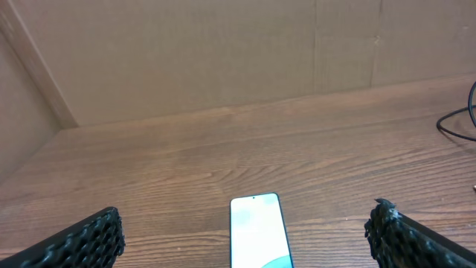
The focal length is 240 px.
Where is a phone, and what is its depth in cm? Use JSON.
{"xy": [260, 250], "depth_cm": 30.0}
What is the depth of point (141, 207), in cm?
40.1
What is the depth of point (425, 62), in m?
0.59
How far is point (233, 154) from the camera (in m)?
0.48
